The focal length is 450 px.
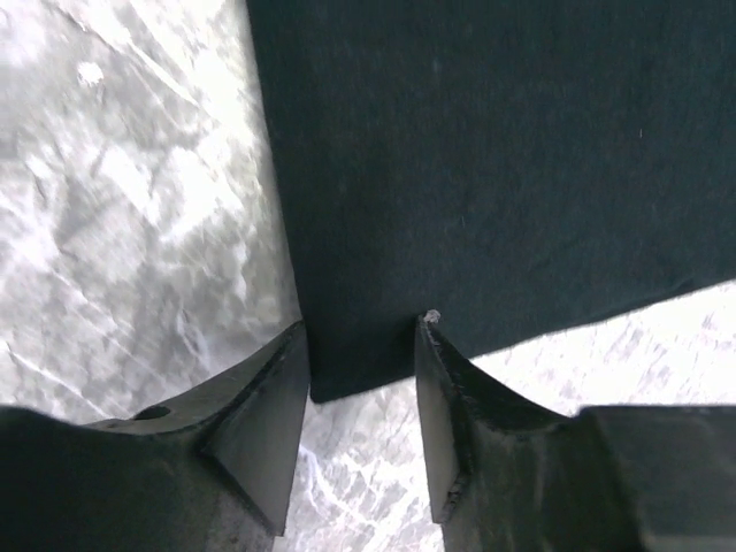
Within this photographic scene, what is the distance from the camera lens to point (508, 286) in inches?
6.76

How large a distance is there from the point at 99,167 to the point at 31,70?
0.023m

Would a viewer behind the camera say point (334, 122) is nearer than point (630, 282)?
Yes

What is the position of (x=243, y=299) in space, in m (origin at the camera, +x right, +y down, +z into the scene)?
(-0.041, 0.008, 0.139)

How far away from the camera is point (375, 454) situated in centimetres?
18.8

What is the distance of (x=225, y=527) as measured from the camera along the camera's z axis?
73mm

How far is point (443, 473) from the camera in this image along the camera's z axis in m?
0.082

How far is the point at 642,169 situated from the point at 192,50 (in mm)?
158

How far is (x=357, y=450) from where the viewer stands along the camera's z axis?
0.601ft

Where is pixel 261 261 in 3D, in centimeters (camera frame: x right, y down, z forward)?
(-3.5, -0.4, 13.6)

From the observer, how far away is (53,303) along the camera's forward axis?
4.72 inches

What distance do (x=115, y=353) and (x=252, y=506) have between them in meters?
0.077

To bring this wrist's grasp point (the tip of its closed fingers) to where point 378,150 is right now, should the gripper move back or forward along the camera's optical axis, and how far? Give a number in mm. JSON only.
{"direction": "back", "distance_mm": 18}

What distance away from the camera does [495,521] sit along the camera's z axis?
5.7 cm

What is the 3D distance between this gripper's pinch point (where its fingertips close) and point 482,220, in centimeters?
5.6

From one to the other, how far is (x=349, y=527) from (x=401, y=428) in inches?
2.20

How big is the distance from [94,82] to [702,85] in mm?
195

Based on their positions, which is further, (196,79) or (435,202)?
(435,202)

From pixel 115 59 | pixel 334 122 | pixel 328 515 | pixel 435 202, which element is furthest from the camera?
pixel 328 515

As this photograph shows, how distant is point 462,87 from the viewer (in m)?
0.132

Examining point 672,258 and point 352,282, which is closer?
point 352,282

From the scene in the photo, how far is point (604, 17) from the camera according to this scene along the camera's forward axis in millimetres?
139

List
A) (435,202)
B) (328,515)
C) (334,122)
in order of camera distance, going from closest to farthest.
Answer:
(334,122) → (435,202) → (328,515)

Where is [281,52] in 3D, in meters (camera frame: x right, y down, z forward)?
(-0.024, -0.055, 0.112)

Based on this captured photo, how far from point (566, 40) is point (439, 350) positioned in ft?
0.337

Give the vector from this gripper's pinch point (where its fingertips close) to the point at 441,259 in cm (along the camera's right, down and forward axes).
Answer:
(2.7, -2.3, 0.6)

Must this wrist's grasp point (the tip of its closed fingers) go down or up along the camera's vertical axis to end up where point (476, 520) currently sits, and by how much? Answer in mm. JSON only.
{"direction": "down", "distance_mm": 18}
